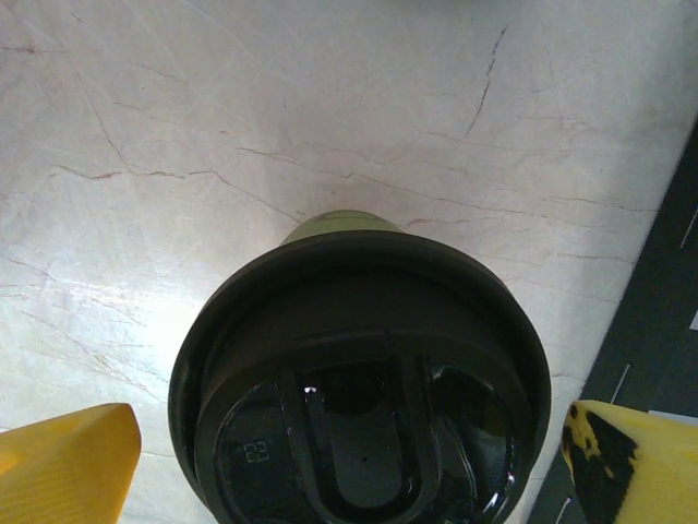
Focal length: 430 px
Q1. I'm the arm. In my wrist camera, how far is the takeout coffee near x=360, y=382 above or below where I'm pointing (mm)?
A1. up: 19mm

